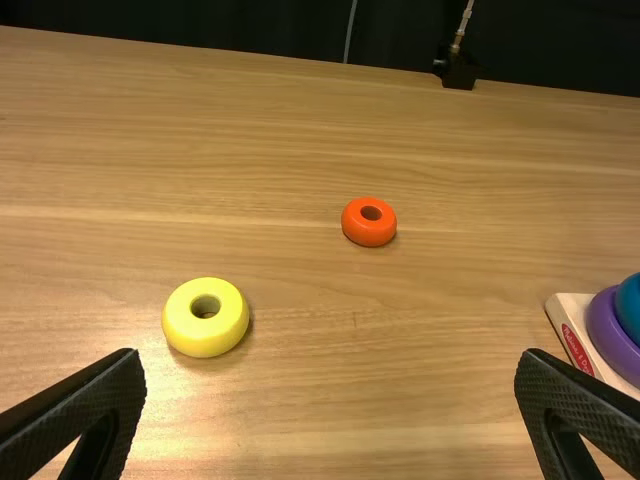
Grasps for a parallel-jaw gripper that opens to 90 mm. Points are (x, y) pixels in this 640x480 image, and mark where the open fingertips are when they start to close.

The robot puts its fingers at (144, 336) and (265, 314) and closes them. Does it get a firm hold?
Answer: Yes

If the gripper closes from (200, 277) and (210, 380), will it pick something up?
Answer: Yes

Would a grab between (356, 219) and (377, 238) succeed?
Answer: No

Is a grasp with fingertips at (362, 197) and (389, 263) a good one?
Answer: Yes

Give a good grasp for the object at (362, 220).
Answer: [[327, 217], [406, 239]]

